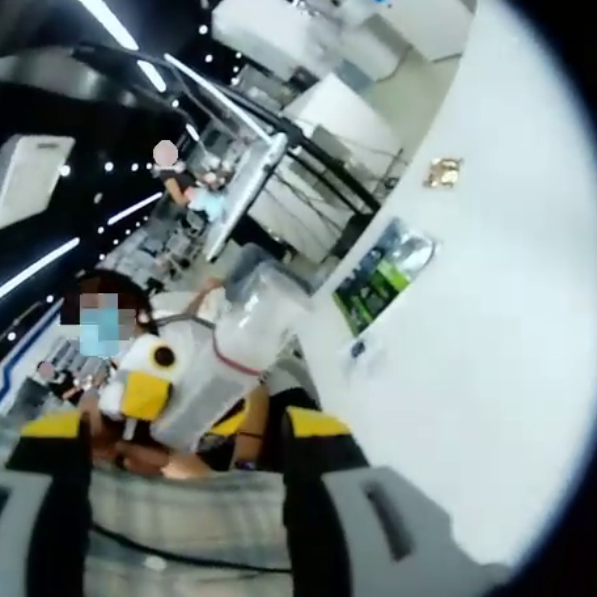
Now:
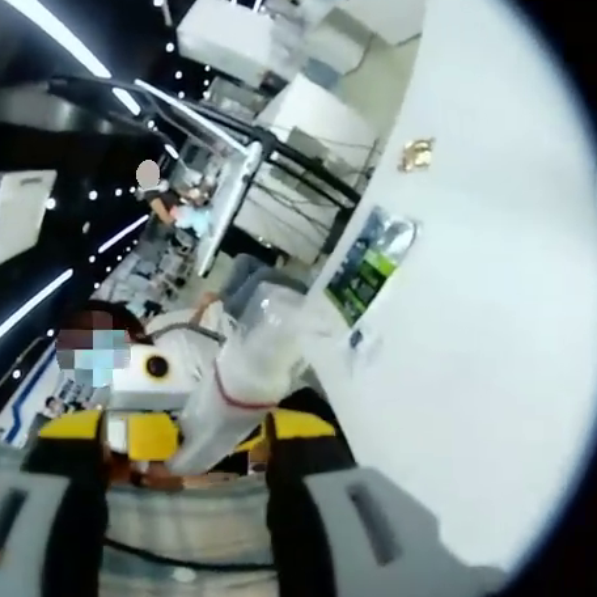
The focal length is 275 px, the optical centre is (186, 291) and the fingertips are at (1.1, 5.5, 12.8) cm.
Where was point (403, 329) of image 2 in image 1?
[410, 341]
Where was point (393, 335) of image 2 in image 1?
[398, 348]
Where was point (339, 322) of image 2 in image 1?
[344, 330]
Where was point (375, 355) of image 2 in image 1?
[376, 367]
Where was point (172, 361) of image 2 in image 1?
[179, 355]
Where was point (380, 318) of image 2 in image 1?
[387, 330]
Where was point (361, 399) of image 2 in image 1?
[360, 408]
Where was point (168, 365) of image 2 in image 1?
[175, 358]
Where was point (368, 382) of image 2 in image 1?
[368, 393]
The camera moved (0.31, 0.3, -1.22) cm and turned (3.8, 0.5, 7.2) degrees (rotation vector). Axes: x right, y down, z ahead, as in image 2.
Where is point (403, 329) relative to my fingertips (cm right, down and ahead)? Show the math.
Same point in image 1: (410, 341)
Lens distortion: too large to triangulate
Depth ≈ 21.0 cm
Right of the camera ≈ 21.8 cm
Down from the camera ≈ 3.7 cm
Offset = (right, down, depth) - fingertips = (21.8, 3.7, 21.0) - (1.1, 5.5, 12.8) = (20.7, -1.8, 8.2) cm
If I closed now, would that point be between the fingertips? no
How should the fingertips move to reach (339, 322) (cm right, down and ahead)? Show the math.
Same point in image 1: (344, 330)
Lens distortion: too large to triangulate
Depth ≈ 31.8 cm
Right of the camera ≈ 20.0 cm
Down from the camera ≈ 4.0 cm
Offset = (right, down, depth) - fingertips = (20.0, 4.0, 31.8) - (1.1, 5.5, 12.8) = (18.9, -1.5, 19.0) cm
If I closed now, would that point be between the fingertips? no
